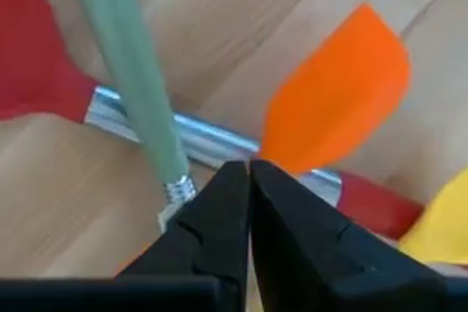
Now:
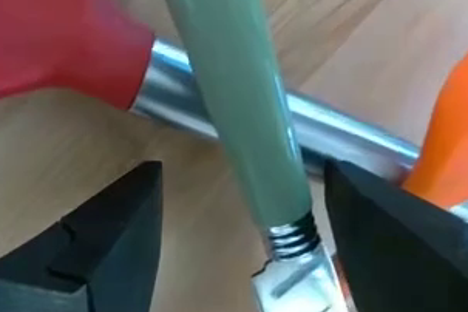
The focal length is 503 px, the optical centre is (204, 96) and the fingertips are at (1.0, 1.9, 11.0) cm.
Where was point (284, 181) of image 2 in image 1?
[173, 158]
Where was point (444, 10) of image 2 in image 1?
[298, 57]
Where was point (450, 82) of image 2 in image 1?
[275, 102]
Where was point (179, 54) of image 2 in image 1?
[114, 94]
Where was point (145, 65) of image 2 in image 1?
[90, 98]
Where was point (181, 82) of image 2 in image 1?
[115, 109]
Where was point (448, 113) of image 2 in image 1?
[275, 120]
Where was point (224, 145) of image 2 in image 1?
[144, 146]
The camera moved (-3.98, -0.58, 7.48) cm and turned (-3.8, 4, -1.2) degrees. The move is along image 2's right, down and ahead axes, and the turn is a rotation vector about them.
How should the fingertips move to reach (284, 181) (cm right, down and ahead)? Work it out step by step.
Match in image 1: (173, 158)
Lens distortion: small
Corrected for the turn = (173, 158) rotated by (3.8, -4, 1.2) degrees = (137, 124)
Parallax in x = 137 − 284 = -147 px
Pixels from centre = 137 − 204 = -67 px
Depth = (focal length × move right − pixels from centre × move ahead) / parallax = (503 × (-3.98) − (-67) × 7.48) / (-147) = (-2001.94 − (-501.16)) / (-147) = -1500.78 / (-147) = 10.2 cm
Right of the camera = (x − centre x) × depth / focal length = (284 − 204) × 10.2 / 503 = 1.6 cm
Down from the camera = (y − centre y) × depth / focal length = (181 − 96) × 10.2 / 503 = 1.7 cm
Offset = (right, down, depth) − fingertips = (1.6, 1.7, 10.2) − (1.0, 1.9, 11.0) = (0.6, -0.2, -0.8) cm
Between the fingers? yes
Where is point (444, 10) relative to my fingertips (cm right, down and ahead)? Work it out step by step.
Match in image 1: (298, 57)
Lens distortion: small
Corrected for the turn = (298, 57) rotated by (3.8, -4, 1.2) degrees = (264, 25)
Parallax in x = 264 − 444 = -180 px
Pixels from centre = 264 − 204 = 60 px
Depth = (focal length × move right − pixels from centre × move ahead) / parallax = (503 × (-3.98) − 60 × 7.48) / (-180) = (-2001.94 − 448.8) / (-180) = -2450.74 / (-180) = 13.6 cm
Right of the camera = (x − centre x) × depth / focal length = (444 − 204) × 13.6 / 503 = 6.5 cm
Down from the camera = (y − centre y) × depth / focal length = (10 − 96) × 13.6 / 503 = -2.3 cm
Offset = (right, down, depth) − fingertips = (6.5, -2.3, 13.6) − (1.0, 1.9, 11.0) = (5.5, -4.2, 2.6) cm
Between the fingers? no
